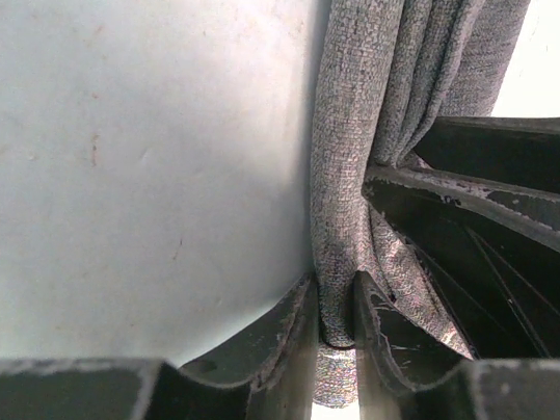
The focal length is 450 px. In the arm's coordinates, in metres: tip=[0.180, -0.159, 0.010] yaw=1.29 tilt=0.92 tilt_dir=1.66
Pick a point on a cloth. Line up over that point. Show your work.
Cloth: pixel (421, 34)
Where the gripper would land: (317, 273)
Offset right in the image ≈ 0.027 m
Offset up in the image ≈ 0.073 m
Image right, in the arm's axes = (cos(yaw), sin(yaw)) = (cos(1.29), sin(1.29)) = (0.277, 0.961)
Image up, in the arm's axes = (-sin(yaw), cos(yaw)) = (-0.961, 0.277)
Move = offset right · image right + offset up · image up = 0.027 · (0.277, 0.961) + 0.073 · (-0.961, 0.277) = (-0.063, 0.046) m
New position = tip + move = (0.180, -0.159) + (-0.063, 0.046) = (0.117, -0.113) m
Distance to move = √((-0.063)² + 0.046²) = 0.078 m
Lined up before the move (within 0.02 m)? 0.078 ≥ 0.02, so no
